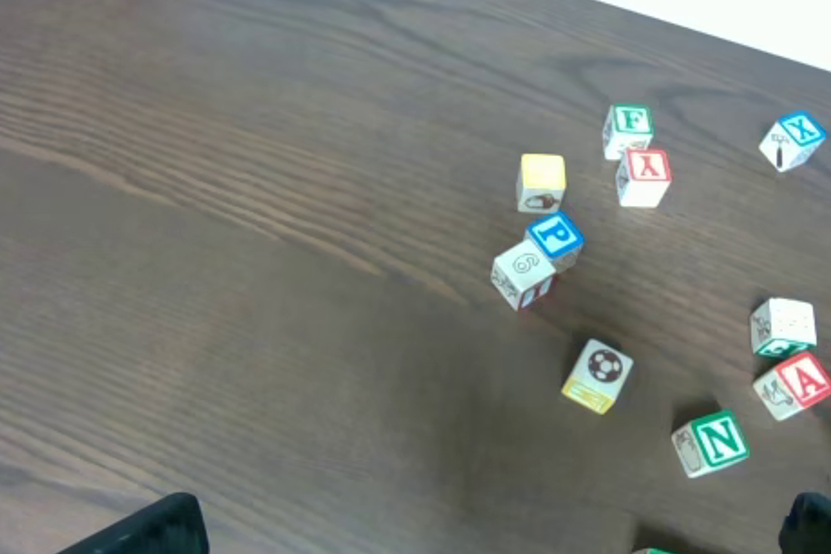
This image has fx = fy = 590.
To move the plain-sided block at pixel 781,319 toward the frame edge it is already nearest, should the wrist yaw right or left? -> Left
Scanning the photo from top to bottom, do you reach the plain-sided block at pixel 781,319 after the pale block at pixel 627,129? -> Yes
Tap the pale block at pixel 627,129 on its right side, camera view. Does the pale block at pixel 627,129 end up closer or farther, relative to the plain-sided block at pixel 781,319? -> Farther
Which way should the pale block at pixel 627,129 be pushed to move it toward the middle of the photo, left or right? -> Left
